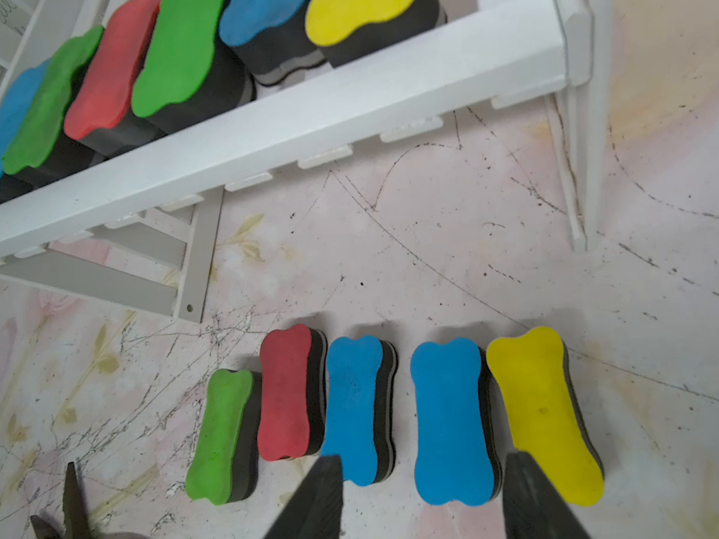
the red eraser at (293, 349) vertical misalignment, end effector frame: 72 mm down
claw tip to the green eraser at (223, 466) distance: 192 mm
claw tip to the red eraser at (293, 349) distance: 168 mm
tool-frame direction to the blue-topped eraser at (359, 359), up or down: down
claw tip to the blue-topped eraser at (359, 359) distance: 133 mm
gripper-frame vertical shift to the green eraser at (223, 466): 122 mm down
